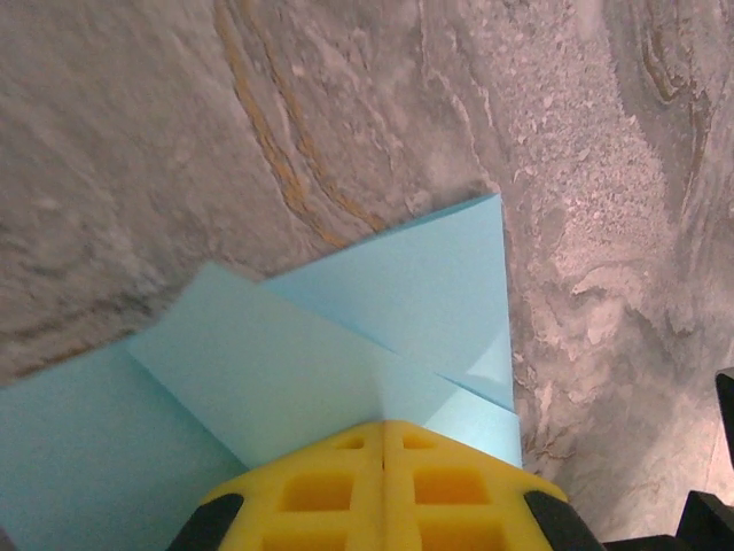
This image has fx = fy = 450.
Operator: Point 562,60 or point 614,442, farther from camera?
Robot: Point 614,442
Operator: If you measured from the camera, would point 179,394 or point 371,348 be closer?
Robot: Point 179,394
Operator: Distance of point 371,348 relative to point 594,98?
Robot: 95 mm
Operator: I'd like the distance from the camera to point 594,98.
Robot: 123 mm
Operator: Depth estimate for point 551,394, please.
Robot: 137 mm
